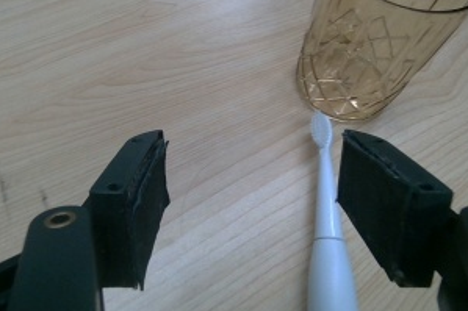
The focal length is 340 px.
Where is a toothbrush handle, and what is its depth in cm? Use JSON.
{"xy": [331, 299], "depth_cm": 16.7}
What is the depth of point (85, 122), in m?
0.231
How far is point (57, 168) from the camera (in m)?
0.214
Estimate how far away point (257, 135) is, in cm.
23.0
